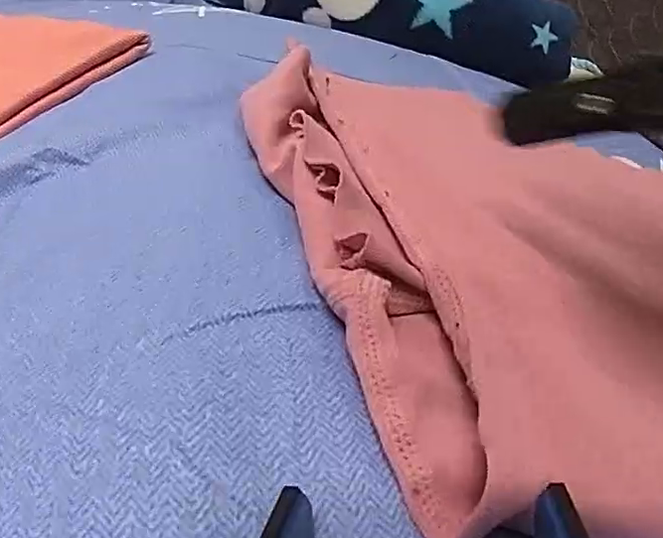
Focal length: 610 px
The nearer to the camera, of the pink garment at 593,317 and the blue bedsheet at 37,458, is the blue bedsheet.
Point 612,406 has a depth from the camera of 16.4 centimetres.
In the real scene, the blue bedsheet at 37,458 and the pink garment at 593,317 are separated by 18.1 centimetres, point to point.
